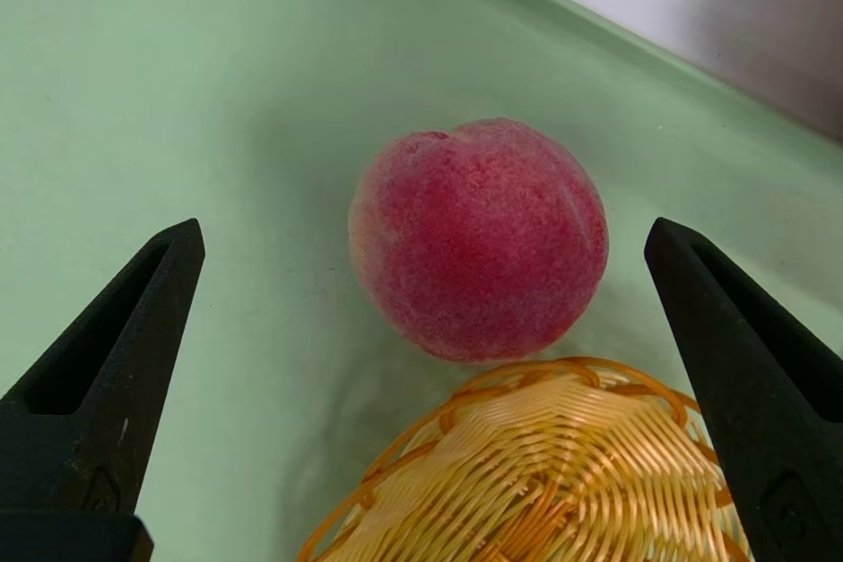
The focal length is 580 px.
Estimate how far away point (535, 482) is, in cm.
19.0
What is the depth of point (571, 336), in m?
0.201
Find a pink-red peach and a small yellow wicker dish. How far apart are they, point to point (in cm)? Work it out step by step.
Pink-red peach: pixel (481, 237), depth ≈ 13.4 cm
Small yellow wicker dish: pixel (556, 484), depth ≈ 18.8 cm
Difference across the image ≈ 8.5 cm
Depth difference = 18.8 - 13.4 = 5.4 cm
Distance = √(difference across the image² + depth difference²) = √(8.5² + 5.4²) = 10.1 cm
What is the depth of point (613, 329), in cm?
19.9
